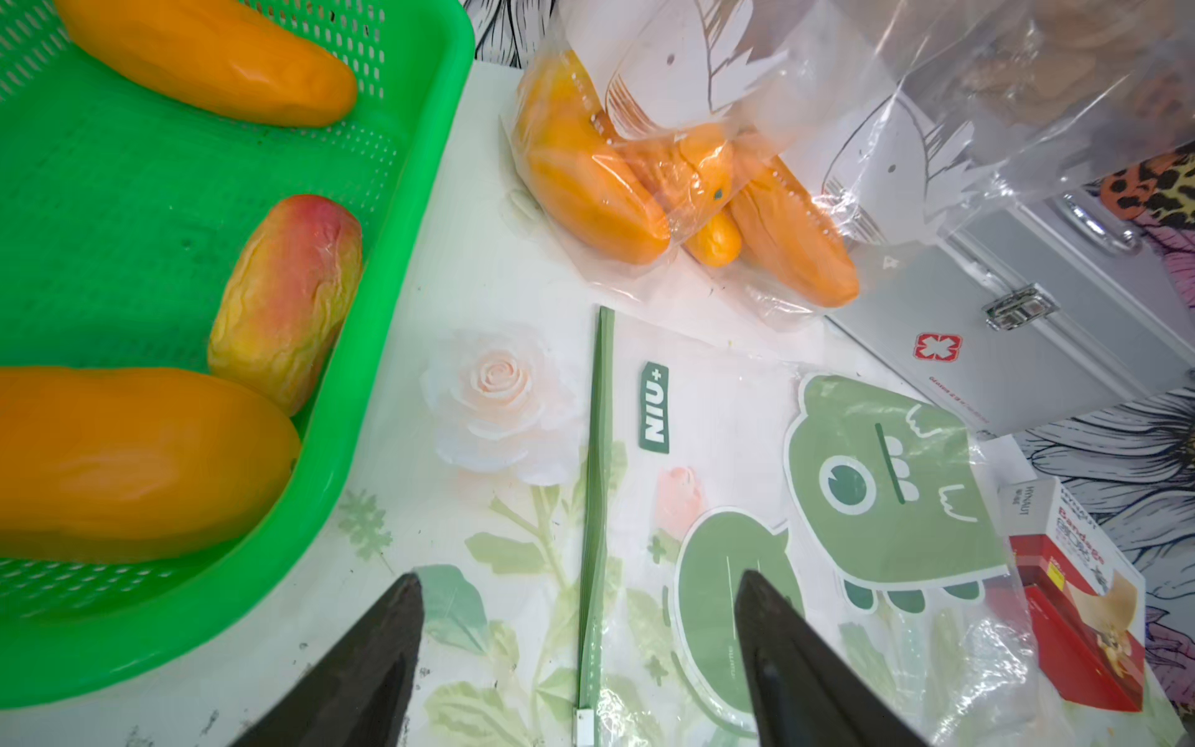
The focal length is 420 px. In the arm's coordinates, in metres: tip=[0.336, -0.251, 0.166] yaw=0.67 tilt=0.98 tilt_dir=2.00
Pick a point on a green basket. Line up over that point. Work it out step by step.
Green basket: pixel (139, 185)
Where the gripper would land: (487, 594)
Error right in the picture ≈ -0.227 m
Error up in the picture ≈ 0.205 m
Picture right, in the arm's axes = (cos(yaw), sin(yaw)) = (cos(0.67), sin(0.67)) = (0.784, 0.621)
Picture up, in the arm's axes = (-sin(yaw), cos(yaw)) = (-0.621, 0.784)
Move = error right × picture right + error up × picture up = -0.227 × (0.784, 0.621) + 0.205 × (-0.621, 0.784) = (-0.305, 0.020) m
Target = tip + move = (0.336, -0.251) + (-0.305, 0.020) = (0.031, -0.231) m
Length of the move = √((-0.305)² + 0.020²) = 0.306 m
Lined up to begin with (within 0.02 m)? 0.306 ≥ 0.02, so no
